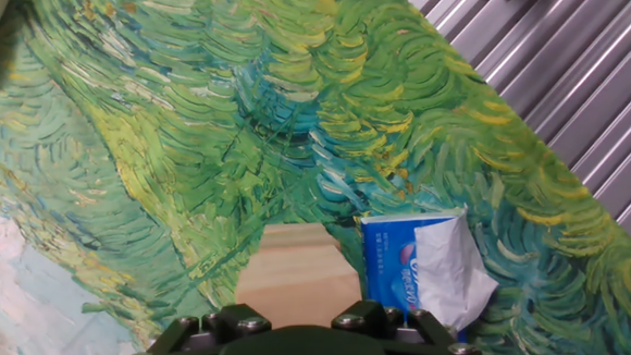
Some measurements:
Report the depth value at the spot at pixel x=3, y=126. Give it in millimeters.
roughly 506 mm
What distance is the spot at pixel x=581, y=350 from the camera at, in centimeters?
roughly 55.9 cm
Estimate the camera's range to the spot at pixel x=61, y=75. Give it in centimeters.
roughly 51.0 cm
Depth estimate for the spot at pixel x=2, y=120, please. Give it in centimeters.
roughly 50.5 cm
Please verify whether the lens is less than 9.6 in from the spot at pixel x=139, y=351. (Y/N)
N
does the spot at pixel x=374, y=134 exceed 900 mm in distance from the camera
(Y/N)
N
